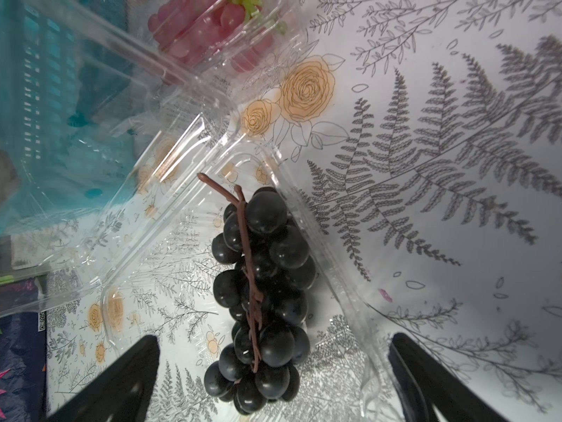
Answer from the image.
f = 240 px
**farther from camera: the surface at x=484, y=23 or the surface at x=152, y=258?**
the surface at x=152, y=258

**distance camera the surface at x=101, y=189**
about 21.4 centimetres

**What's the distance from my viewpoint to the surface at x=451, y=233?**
about 12.3 centimetres

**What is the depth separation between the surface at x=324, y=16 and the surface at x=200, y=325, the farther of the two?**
about 3.6 centimetres

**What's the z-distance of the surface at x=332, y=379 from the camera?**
about 14.5 centimetres

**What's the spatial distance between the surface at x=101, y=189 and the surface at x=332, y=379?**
about 24.1 centimetres

